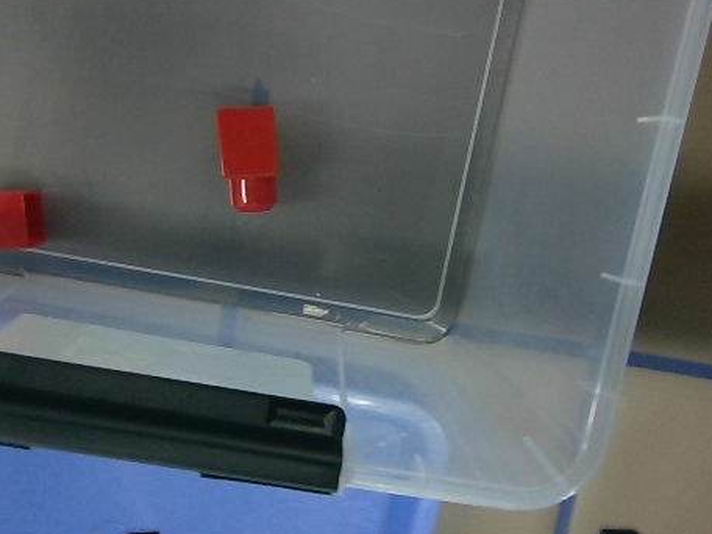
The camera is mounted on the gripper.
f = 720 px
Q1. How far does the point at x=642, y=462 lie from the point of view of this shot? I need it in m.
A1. Somewhere near 0.480m.

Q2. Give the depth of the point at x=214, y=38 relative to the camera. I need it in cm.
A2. Its depth is about 41.5cm.

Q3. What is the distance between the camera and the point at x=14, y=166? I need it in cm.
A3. The camera is 41.6cm from the point at x=14, y=166.

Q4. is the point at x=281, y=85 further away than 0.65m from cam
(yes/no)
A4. No.

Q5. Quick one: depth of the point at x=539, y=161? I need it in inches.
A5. That's 15.3in.

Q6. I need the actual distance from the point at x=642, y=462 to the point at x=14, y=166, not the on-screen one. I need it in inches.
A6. Somewhere around 17.1in.

